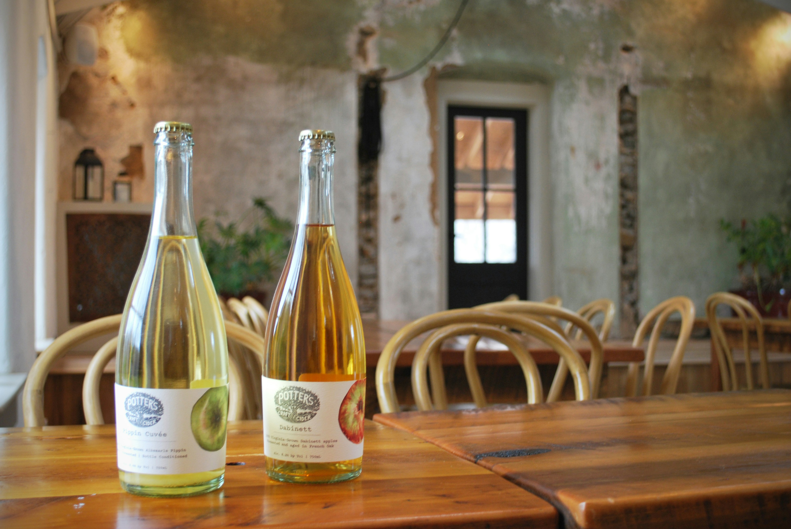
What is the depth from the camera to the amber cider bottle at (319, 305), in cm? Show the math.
Edges: (313, 129), (313, 482)
Physical size across the view ≈ 27.0 cm
Size in pixels = 482 - 129 = 353 px
Focal length ≈ 700 px
Depth = focal length × physical size / size in pixels = 700 × 27.0 / 353 = 53.5 cm
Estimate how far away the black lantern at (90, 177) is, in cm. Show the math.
Edges: (89, 148), (88, 200)
Physical size across the view ≈ 34.6 cm
Size in pixels = √((89 - 88)² + (200 - 148)²) = 52 px
Depth = focal length × physical size / size in pixels = 700 × 34.6 / 52 = 465.8 cm
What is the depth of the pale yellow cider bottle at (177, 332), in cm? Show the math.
Edges: (172, 121), (170, 497)
Physical size across the view ≈ 26.5 cm
Size in pixels = √((172 - 170)² + (497 - 121)²) = 376 px
Depth = focal length × physical size / size in pixels = 700 × 26.5 / 376 = 49.3 cm
